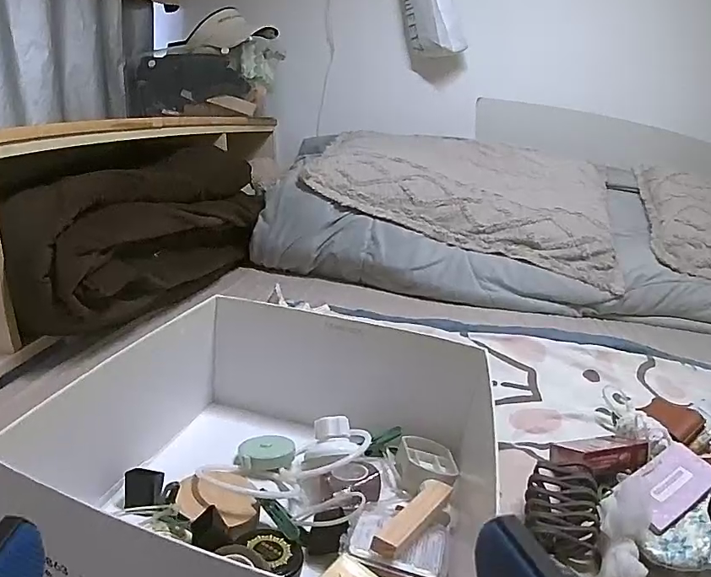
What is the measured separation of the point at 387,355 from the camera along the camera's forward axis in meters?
0.463

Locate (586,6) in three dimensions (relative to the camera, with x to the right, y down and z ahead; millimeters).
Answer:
(659, -783, 1169)

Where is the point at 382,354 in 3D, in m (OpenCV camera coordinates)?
(0.025, 0.059, 0.464)

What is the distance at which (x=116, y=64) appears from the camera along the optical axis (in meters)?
1.132

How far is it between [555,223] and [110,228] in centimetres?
82.5

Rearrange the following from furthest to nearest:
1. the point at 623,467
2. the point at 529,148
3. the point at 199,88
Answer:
the point at 529,148, the point at 199,88, the point at 623,467

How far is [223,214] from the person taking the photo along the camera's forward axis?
0.890 metres

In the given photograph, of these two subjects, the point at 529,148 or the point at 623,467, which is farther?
the point at 529,148

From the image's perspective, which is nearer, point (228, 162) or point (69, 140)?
point (69, 140)

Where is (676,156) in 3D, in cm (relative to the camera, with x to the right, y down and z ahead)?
(91.1, -40.0, 122.4)

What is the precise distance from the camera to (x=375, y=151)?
44.44 inches

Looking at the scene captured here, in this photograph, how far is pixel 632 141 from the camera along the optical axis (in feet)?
4.090

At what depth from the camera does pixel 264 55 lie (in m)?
1.229

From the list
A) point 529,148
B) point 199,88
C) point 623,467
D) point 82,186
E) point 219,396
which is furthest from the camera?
point 529,148

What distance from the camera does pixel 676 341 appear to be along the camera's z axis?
0.851m

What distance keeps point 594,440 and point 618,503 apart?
0.128m

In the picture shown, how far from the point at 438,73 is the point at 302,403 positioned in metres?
1.114

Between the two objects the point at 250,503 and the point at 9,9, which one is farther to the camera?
the point at 9,9

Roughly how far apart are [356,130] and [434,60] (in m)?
0.297

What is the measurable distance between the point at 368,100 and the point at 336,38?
0.201 metres

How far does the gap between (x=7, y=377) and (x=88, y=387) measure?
352 millimetres

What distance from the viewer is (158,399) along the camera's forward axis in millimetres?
398

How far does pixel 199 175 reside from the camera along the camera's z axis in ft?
2.818
